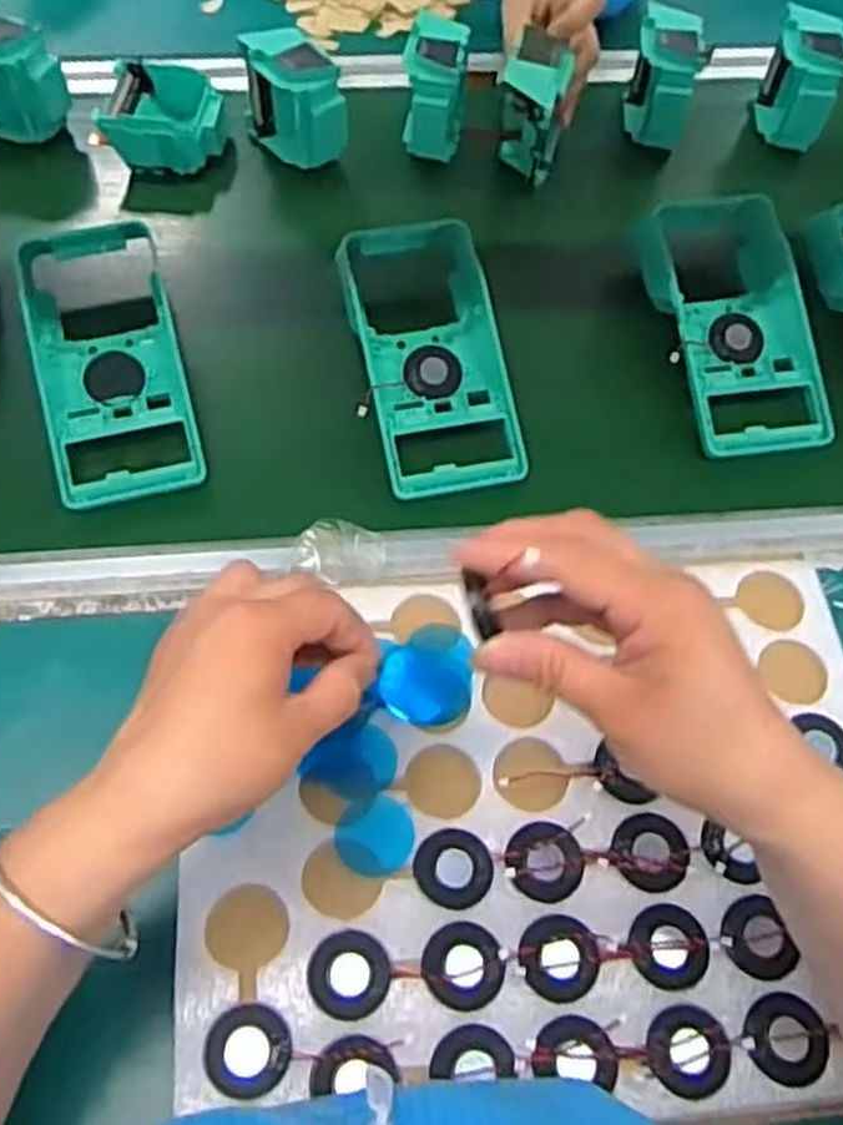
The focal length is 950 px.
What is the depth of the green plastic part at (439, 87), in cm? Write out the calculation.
Edge pixels: (440, 15), (426, 161)
True span ≈ 10.3 cm
Apparent span = √((440 − 426)² + (161 − 15)²) = 147 px
Depth = focal length × true span / apparent span = 950 × 10.3 / 147 = 66.6 cm
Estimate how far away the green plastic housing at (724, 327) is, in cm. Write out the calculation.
Edge pixels: (699, 197), (764, 454)
True span ≈ 16.6 cm
Apparent span = √((764 − 699)² + (454 − 197)²) = 265 px
Depth = focal length × true span / apparent span = 950 × 16.6 / 265 = 59.5 cm
